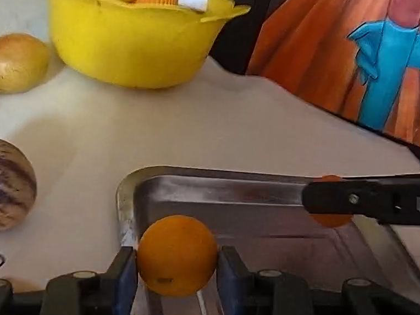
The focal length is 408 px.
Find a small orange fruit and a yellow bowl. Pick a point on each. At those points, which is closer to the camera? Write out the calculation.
Small orange fruit: pixel (177, 256), depth ~ 15.3 cm
Yellow bowl: pixel (133, 41), depth ~ 34.5 cm
Compare the depths: 15.3 < 34.5
Closer to the camera: small orange fruit
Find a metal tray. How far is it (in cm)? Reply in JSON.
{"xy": [227, 187], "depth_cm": 29.0}
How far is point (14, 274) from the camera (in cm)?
19.3
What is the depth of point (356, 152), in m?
0.42
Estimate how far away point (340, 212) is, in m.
0.20
